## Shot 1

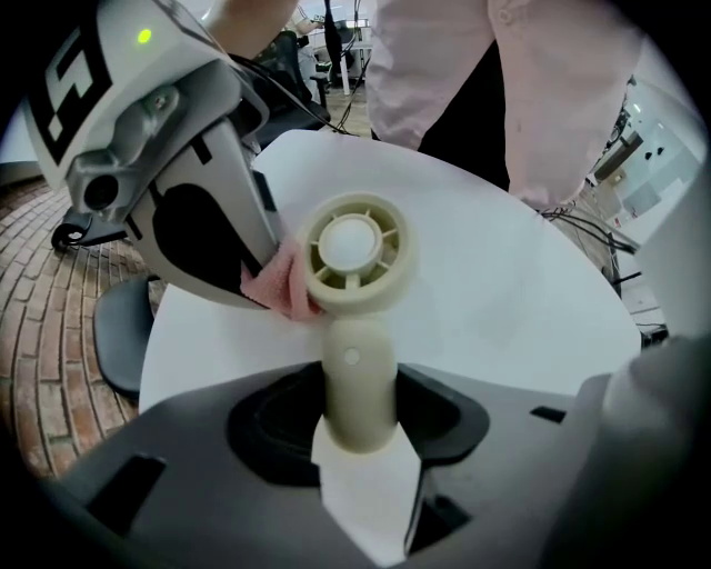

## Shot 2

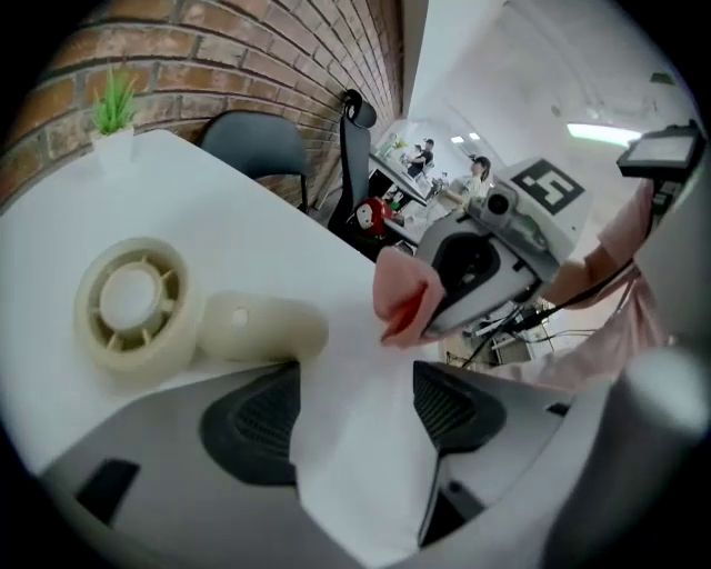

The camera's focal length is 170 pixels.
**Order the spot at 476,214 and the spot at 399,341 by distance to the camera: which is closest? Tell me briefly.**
The spot at 399,341 is closer.

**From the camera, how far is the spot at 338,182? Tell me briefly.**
It's about 1.855 metres away.

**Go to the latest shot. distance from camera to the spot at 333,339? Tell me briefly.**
About 0.141 metres.

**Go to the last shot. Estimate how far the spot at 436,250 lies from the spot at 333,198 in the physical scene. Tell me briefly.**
About 2.182 metres apart.

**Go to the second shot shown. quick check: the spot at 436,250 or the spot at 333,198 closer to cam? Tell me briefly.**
The spot at 436,250 is the nearer one.

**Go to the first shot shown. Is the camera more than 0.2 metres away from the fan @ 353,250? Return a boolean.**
False

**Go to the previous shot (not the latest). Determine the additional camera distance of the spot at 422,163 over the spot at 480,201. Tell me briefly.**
by 0.023 metres

